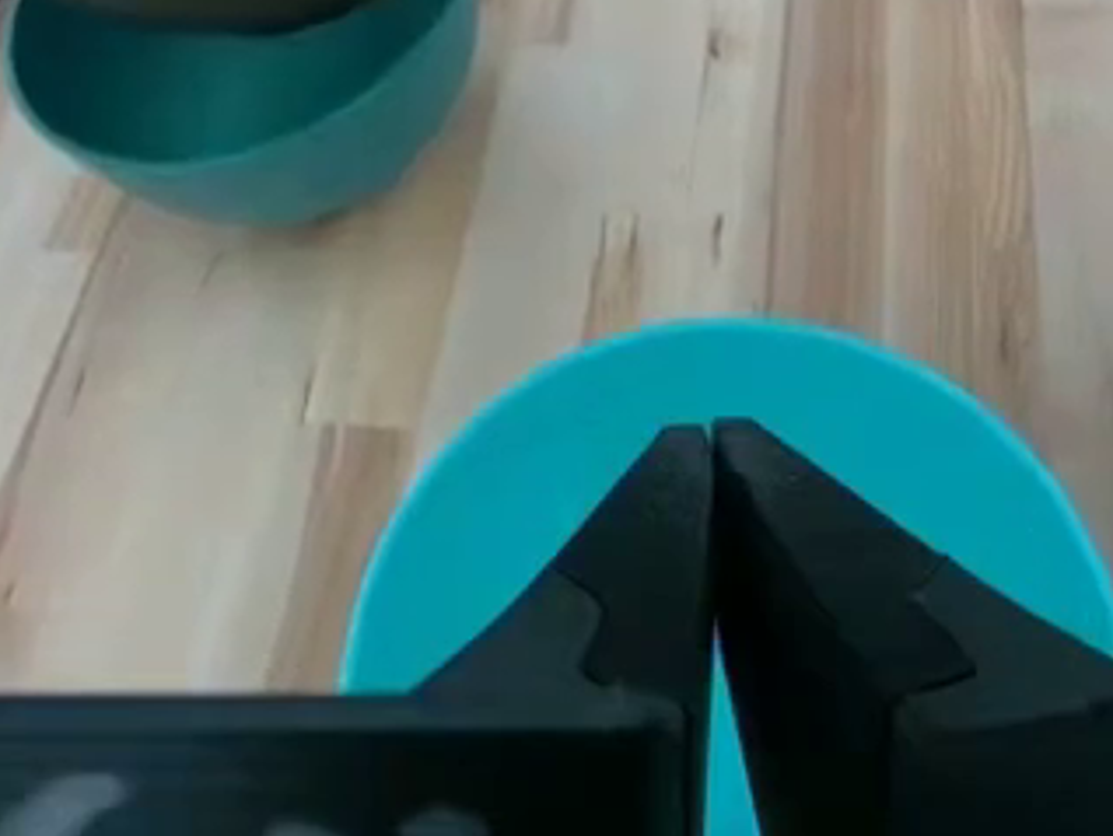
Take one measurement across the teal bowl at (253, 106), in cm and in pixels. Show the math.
Physical size ≈ 13.0 cm
Edges: (40, 132), (475, 40)
Size in the image = sqrt((475 - 40)^2 + (132 - 40)^2) = 445 px
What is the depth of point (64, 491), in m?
0.343
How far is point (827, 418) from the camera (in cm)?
25.6
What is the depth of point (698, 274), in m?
0.347
